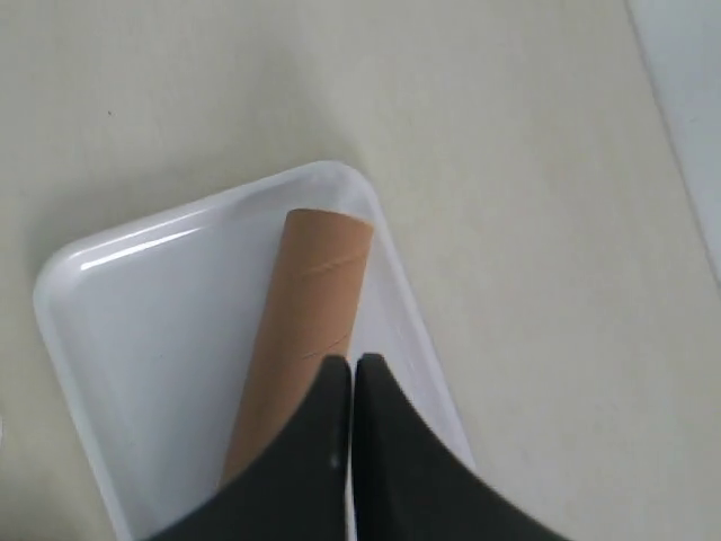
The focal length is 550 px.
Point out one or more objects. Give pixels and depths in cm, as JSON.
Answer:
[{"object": "tube", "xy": [310, 293], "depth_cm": 28.2}]

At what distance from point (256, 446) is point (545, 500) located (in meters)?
0.198

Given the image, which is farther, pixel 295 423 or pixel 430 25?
pixel 430 25

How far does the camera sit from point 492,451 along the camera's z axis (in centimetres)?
35.0

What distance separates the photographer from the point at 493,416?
35.4 centimetres

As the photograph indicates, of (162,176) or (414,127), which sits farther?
(414,127)

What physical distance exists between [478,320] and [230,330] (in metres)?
0.156

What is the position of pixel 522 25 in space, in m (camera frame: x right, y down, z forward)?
(0.114, -0.155, 0.391)

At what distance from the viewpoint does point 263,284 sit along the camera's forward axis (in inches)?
12.88

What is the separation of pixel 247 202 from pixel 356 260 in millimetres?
81

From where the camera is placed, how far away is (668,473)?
37.9 cm

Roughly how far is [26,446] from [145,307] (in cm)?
9.0

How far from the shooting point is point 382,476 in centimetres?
7.4

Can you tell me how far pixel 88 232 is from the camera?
306 mm

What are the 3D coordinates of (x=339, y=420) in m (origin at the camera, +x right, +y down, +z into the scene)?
(-0.003, 0.028, 0.088)

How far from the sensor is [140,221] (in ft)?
1.018

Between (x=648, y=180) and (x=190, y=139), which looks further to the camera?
(x=648, y=180)

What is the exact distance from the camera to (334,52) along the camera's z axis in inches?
13.94
